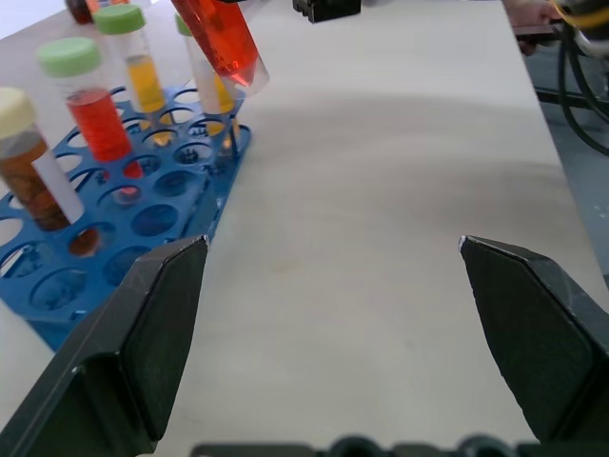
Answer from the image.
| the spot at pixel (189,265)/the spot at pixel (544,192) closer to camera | the spot at pixel (189,265) |
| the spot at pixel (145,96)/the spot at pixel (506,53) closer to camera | the spot at pixel (145,96) |
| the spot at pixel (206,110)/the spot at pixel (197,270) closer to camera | the spot at pixel (197,270) |
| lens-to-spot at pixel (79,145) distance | 29.3cm |
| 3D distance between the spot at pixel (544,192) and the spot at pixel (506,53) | 27.5cm |
